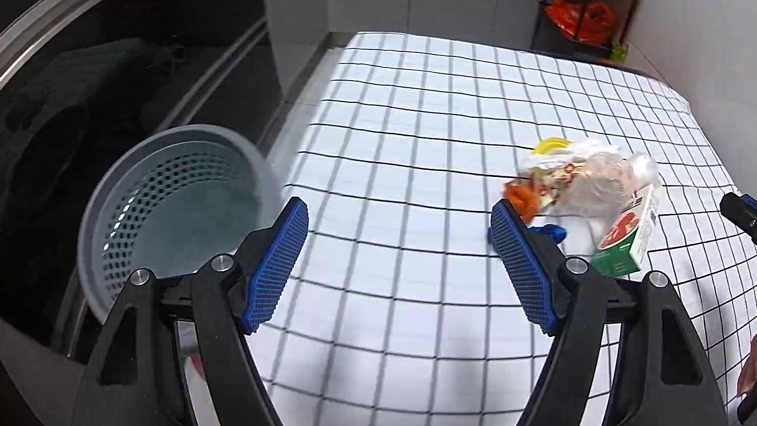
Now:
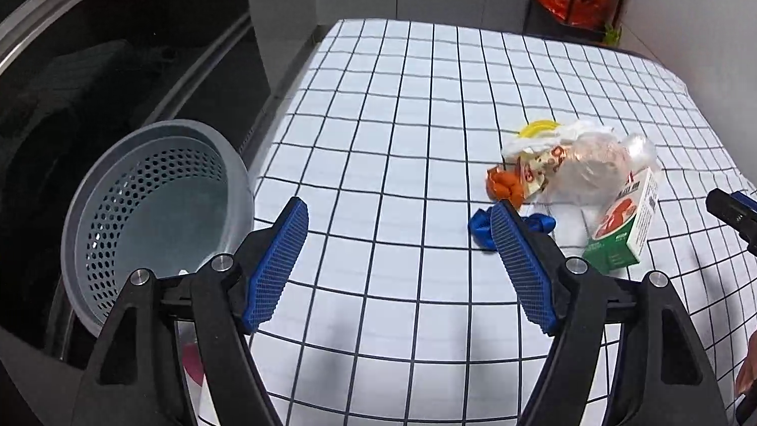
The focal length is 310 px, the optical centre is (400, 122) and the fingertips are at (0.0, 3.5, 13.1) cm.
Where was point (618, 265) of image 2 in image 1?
[620, 272]
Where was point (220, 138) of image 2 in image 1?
[248, 145]
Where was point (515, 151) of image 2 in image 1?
[530, 167]
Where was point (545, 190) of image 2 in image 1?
[557, 203]
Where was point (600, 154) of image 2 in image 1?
[607, 172]
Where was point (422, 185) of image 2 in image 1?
[444, 196]
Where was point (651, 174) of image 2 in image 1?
[653, 190]
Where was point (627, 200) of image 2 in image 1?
[631, 214]
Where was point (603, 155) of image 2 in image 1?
[610, 172]
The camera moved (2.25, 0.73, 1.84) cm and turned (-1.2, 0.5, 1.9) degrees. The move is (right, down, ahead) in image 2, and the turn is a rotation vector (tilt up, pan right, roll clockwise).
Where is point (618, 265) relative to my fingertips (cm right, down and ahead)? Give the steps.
In image 1: (620, 272)
Lens distortion: too large to triangulate
Estimated depth ≈ 18.0 cm
Right of the camera ≈ 17.2 cm
Down from the camera ≈ 11.3 cm
From the fingertips = (right, down, depth) − fingertips = (17.2, 11.3, 18.0) − (0.0, 3.5, 13.1) = (17.2, 7.8, 4.9) cm
Is that point where the fingertips would close? no
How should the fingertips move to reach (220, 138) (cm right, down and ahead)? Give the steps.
In image 1: (248, 145)
Lens distortion: too large to triangulate
Estimated depth ≈ 27.8 cm
Right of the camera ≈ -18.3 cm
Down from the camera ≈ 1.7 cm
From the fingertips = (right, down, depth) − fingertips = (-18.3, 1.7, 27.8) − (0.0, 3.5, 13.1) = (-18.3, -1.8, 14.7) cm
Is that point where the fingertips would close? no
